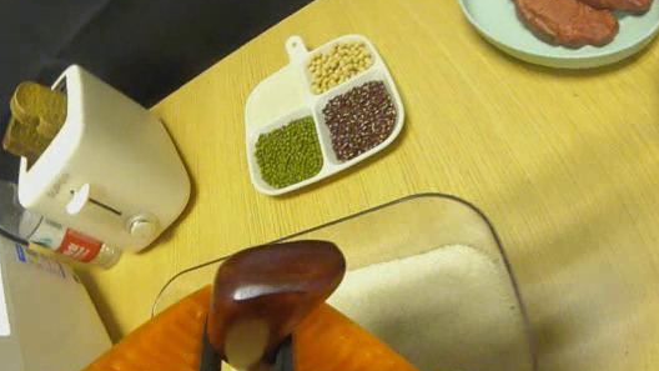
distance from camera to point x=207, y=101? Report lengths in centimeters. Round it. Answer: 51 cm.
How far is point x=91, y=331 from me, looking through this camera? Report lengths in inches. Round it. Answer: 13 in.
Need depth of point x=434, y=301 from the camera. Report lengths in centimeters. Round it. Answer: 25 cm.
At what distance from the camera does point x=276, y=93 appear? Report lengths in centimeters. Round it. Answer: 43 cm.
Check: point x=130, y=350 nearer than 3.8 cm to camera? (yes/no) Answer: No.
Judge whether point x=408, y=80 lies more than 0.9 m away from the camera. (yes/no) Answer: No.
